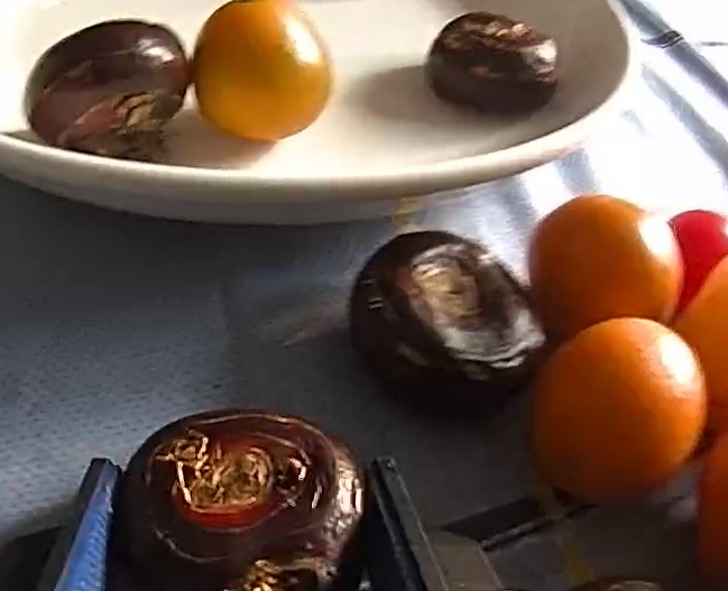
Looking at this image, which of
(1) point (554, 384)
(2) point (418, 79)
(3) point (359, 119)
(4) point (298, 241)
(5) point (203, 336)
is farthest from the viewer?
(2) point (418, 79)

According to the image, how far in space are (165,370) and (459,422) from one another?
64 millimetres

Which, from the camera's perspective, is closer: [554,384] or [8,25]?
[554,384]

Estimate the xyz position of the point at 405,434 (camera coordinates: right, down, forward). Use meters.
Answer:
(0.009, 0.029, 0.143)

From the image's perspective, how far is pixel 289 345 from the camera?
0.153m

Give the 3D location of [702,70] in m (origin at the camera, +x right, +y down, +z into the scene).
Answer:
(0.164, -0.104, 0.286)

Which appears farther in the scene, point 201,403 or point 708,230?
point 708,230

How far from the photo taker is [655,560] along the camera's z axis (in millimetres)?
131

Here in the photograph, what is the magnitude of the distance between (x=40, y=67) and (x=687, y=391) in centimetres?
15.5

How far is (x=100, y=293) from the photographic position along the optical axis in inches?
6.04

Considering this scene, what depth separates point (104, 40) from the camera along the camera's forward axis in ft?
0.464

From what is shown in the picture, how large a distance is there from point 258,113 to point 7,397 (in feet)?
0.295

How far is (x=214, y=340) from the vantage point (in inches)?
5.92

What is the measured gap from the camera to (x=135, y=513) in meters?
0.101

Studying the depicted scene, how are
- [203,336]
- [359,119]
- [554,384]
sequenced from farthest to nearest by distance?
1. [359,119]
2. [203,336]
3. [554,384]

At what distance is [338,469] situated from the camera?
10.9 cm

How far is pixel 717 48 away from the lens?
311 millimetres

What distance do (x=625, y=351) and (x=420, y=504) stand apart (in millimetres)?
50

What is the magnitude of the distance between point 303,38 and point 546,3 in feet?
0.425

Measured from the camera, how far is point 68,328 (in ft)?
0.478

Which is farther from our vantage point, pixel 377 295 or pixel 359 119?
pixel 359 119

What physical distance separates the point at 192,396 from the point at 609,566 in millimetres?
95

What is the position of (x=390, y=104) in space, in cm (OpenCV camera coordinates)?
(0.9, -5.8, 20.7)
